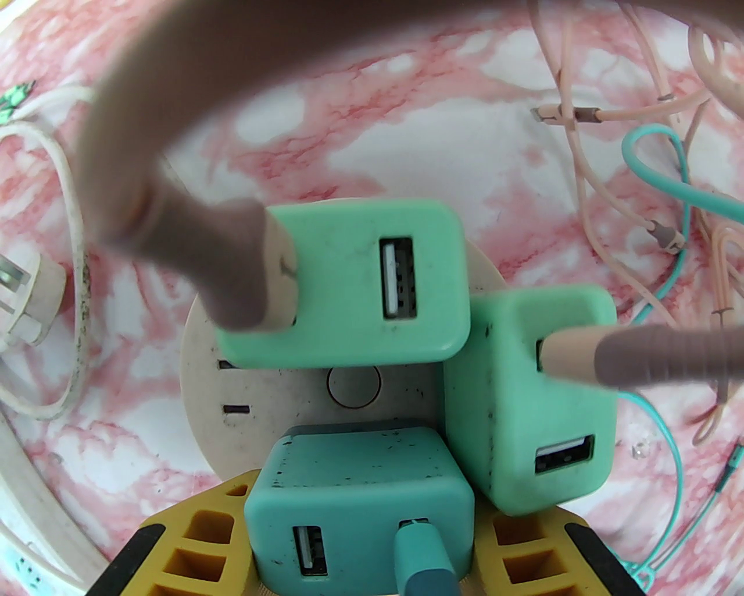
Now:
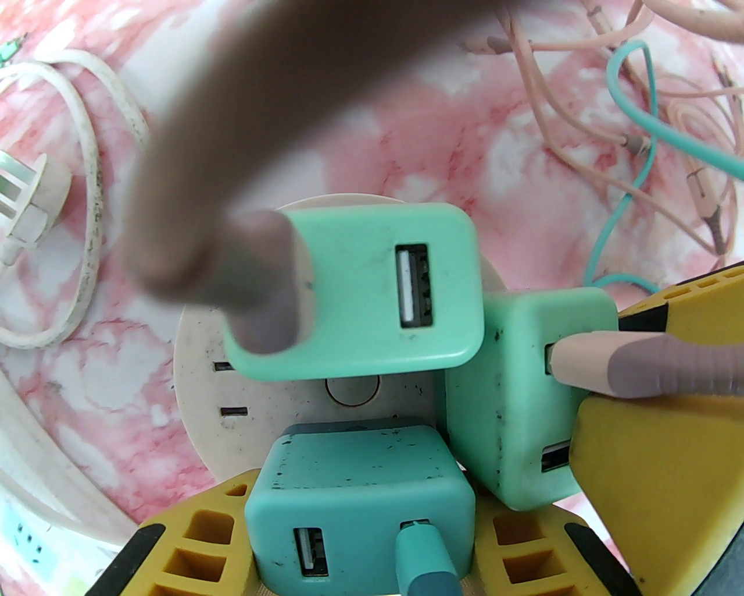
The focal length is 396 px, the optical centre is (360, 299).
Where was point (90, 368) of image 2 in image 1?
[88, 455]
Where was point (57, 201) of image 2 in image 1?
[50, 312]
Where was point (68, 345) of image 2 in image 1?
[69, 430]
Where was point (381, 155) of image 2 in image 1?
hidden
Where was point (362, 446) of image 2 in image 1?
on the gripper
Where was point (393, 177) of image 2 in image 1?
hidden
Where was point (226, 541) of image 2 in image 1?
on the gripper
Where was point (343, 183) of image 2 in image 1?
hidden
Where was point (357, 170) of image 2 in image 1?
hidden
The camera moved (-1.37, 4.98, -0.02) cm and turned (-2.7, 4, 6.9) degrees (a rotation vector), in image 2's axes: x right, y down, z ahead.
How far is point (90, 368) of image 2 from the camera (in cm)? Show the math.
Match in image 1: (88, 455)
Lens distortion: too large to triangulate
Estimated depth ≈ 12.3 cm
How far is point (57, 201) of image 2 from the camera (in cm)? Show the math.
Match in image 1: (50, 312)
Lens distortion: too large to triangulate
Estimated depth ≈ 10.4 cm
